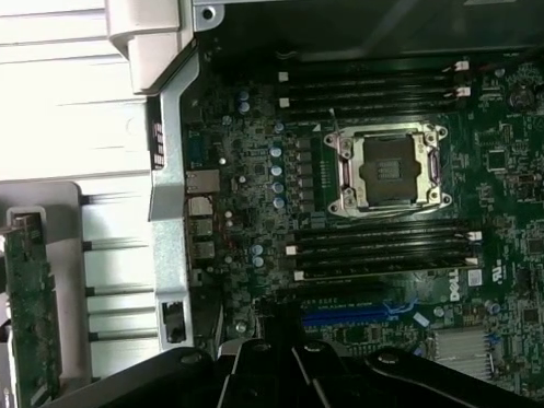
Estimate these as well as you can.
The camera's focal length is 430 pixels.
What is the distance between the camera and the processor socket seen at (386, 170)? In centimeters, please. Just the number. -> 35.4
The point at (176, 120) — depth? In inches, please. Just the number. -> 8.4
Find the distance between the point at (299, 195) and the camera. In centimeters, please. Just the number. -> 35.2
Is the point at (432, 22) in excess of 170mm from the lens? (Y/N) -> Y
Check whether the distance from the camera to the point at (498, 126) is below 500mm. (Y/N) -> Y
